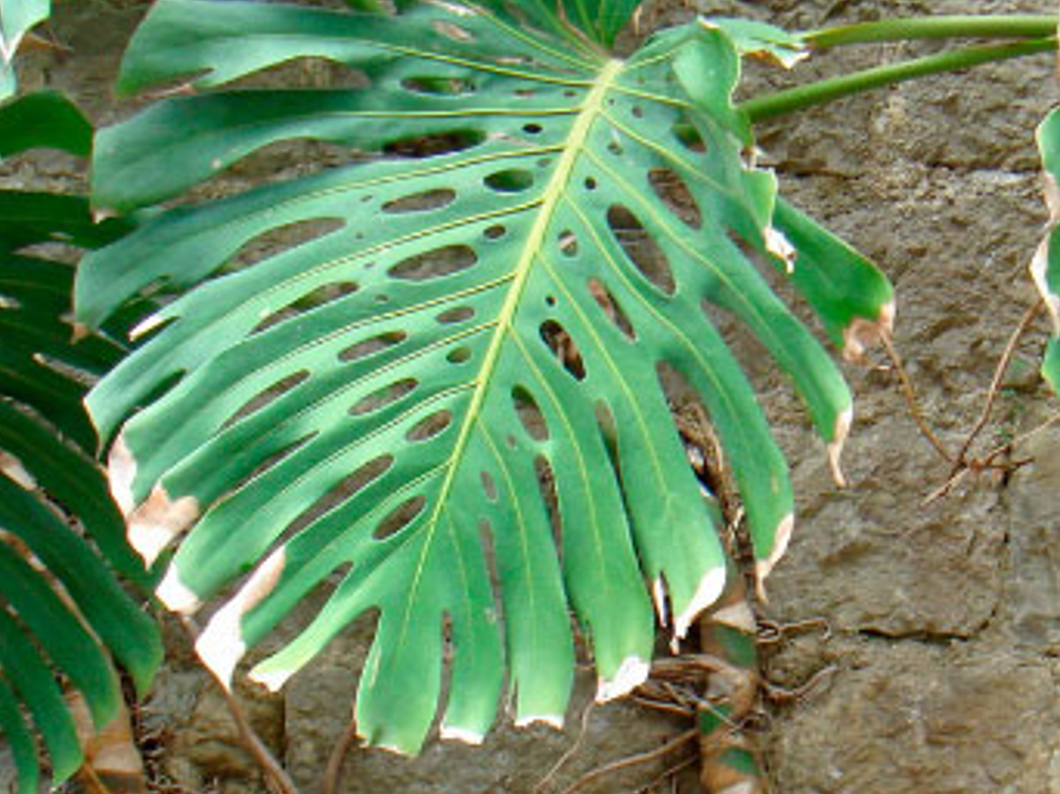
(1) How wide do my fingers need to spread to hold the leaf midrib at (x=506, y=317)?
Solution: 0.01 m
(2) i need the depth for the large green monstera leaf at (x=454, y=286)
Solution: 2.14 m
